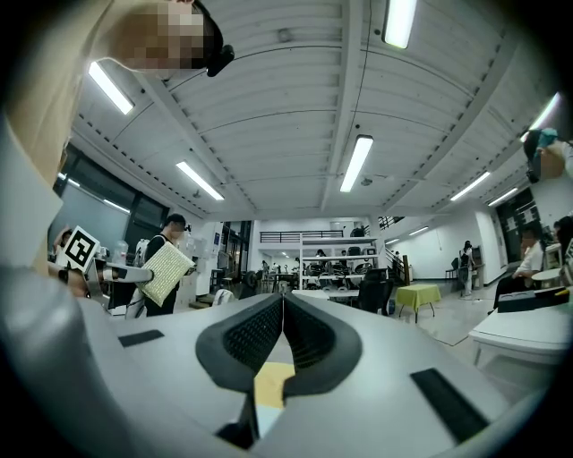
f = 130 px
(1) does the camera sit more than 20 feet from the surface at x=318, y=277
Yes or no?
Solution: no
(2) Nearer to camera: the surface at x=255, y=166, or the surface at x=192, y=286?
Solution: the surface at x=255, y=166
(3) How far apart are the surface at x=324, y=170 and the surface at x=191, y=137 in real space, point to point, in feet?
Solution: roughly 7.6 feet
